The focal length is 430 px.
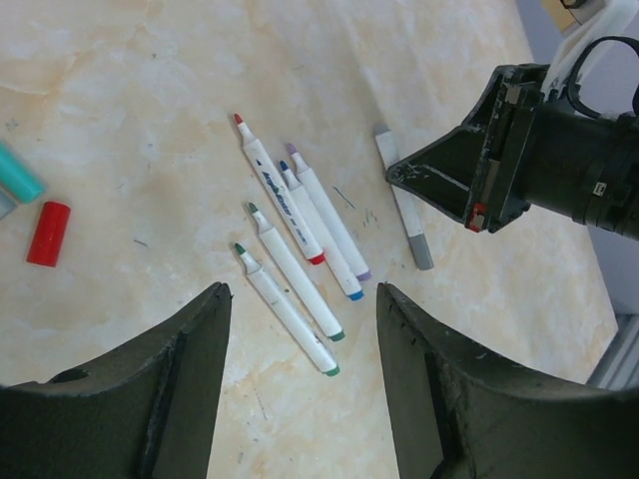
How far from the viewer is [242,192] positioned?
27.4 cm

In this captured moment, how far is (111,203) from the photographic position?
0.740ft

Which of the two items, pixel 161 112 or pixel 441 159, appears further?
pixel 441 159

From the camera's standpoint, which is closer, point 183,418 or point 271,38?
point 183,418

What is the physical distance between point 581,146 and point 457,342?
0.196m

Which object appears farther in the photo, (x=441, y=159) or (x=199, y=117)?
(x=441, y=159)

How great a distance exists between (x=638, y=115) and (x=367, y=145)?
0.569 feet

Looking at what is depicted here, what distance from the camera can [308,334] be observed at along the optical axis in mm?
282

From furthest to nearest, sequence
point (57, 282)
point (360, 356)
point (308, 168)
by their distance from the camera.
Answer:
point (360, 356) > point (308, 168) > point (57, 282)

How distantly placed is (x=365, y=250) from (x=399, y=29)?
207 millimetres

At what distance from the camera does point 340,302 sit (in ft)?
1.025

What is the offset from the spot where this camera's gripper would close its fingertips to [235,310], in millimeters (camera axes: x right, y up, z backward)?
(-46, -24, -113)

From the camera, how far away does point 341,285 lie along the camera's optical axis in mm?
308

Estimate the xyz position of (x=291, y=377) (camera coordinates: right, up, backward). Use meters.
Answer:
(-0.019, -0.090, -0.281)

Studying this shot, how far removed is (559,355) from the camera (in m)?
0.493

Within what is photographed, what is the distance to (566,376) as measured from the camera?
1.627 feet

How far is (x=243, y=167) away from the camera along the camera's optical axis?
276 mm

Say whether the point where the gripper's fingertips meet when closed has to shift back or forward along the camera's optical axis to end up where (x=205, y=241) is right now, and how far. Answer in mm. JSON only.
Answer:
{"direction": "forward", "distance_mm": 106}

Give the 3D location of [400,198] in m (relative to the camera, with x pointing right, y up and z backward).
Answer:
(0.066, 0.034, -0.358)

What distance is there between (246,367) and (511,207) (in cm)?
19.3

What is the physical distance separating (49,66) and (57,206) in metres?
0.075

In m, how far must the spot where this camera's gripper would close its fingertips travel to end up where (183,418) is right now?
0.066

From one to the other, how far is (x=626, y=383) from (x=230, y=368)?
58.1 cm

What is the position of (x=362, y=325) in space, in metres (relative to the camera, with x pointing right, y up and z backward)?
(0.032, -0.064, -0.322)

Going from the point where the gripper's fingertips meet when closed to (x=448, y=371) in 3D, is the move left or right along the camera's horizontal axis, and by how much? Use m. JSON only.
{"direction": "right", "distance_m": 0.029}

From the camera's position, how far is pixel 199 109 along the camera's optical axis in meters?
0.262

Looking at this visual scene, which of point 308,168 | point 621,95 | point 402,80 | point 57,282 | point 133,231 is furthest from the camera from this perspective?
point 621,95
